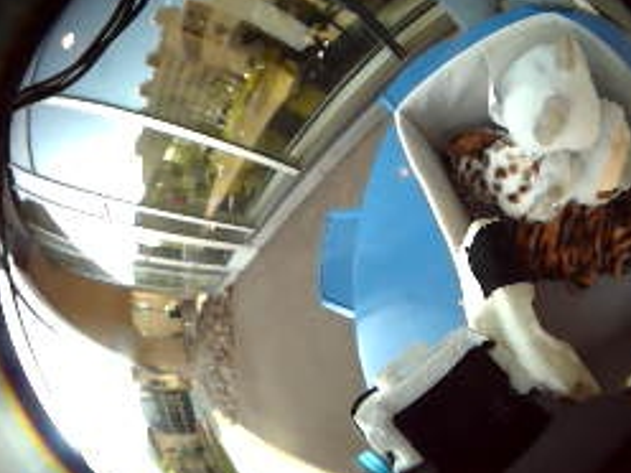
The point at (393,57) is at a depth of 0.95 m.
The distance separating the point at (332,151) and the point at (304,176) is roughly 0.36 m.
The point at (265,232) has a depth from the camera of 2.44 m.
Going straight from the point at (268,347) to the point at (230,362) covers 2.31 m.
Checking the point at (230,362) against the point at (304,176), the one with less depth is the point at (304,176).
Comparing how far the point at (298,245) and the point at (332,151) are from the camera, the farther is the point at (298,245).
